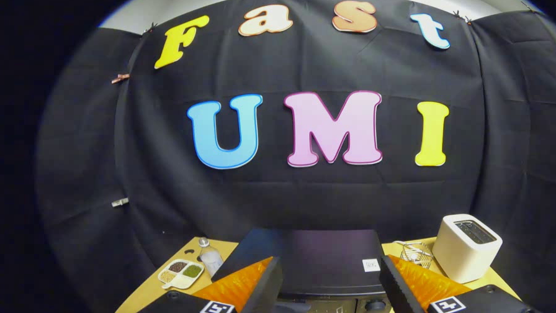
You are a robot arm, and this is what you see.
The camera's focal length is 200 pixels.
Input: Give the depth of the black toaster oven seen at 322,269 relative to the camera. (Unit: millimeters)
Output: roughly 286 millimeters
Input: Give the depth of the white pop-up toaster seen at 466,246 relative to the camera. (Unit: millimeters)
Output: roughly 269 millimeters
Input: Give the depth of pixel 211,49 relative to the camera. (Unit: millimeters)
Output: roughly 793 millimeters
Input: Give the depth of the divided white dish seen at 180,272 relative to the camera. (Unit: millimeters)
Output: roughly 512 millimeters
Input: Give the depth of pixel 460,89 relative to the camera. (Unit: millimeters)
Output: roughly 603 millimeters
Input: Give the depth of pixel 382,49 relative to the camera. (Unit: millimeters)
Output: roughly 667 millimeters
